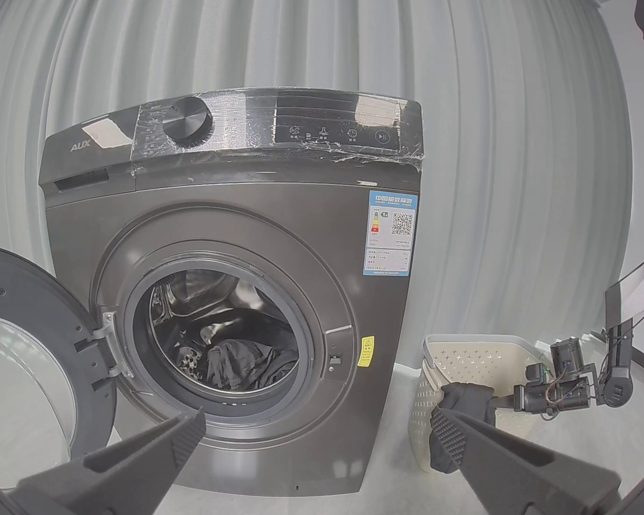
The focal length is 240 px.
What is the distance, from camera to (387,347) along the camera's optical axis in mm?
355

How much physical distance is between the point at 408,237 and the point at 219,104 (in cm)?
30.0

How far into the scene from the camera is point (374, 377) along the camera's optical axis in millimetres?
365

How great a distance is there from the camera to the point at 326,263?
32.2cm

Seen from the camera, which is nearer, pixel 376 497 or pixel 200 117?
pixel 200 117

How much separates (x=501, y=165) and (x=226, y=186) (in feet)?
3.72

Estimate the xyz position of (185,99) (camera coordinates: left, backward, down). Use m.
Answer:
(0.167, -0.253, -0.204)

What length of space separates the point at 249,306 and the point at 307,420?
1.130 feet

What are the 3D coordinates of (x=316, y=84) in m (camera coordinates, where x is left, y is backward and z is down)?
(0.014, -0.765, -0.609)

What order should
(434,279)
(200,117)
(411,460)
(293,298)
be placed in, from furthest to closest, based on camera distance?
(434,279), (411,460), (293,298), (200,117)

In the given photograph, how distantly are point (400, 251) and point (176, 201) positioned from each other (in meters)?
0.31

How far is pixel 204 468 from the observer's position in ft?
1.28

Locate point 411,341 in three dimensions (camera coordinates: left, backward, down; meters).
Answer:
(-0.404, -1.005, 0.365)

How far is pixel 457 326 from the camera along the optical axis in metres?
0.99

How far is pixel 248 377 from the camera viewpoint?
50.3 centimetres

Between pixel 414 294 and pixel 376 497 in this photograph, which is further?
pixel 414 294

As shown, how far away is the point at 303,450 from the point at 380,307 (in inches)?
13.42

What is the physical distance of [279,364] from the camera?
57.4cm

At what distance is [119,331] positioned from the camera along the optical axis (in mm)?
324

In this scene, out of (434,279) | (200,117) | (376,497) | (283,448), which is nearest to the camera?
(200,117)

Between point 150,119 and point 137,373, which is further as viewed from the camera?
point 137,373

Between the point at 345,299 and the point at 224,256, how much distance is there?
0.18m

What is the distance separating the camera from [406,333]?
1.01 metres
